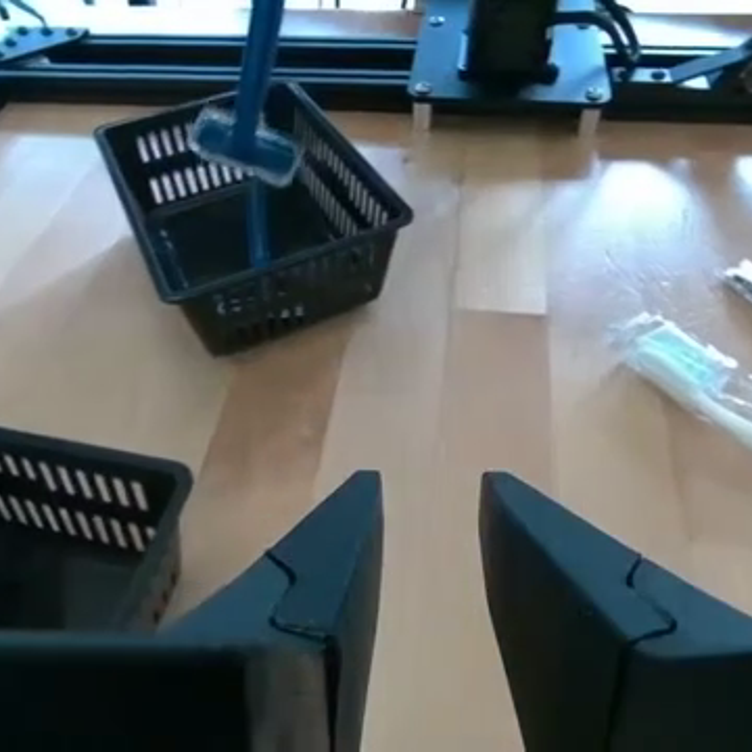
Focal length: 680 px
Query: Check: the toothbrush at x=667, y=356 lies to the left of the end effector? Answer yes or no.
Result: No
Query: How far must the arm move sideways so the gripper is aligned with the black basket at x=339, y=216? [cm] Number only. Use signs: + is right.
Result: -2.4
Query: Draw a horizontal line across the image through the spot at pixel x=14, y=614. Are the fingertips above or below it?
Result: Above
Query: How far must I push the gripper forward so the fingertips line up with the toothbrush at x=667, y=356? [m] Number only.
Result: 0.185
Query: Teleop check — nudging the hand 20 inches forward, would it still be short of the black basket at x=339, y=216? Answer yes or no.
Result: No
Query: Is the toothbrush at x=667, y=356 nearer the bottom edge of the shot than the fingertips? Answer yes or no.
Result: No
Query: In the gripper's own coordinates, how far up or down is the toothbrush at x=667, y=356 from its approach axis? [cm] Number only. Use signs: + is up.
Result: -3.4
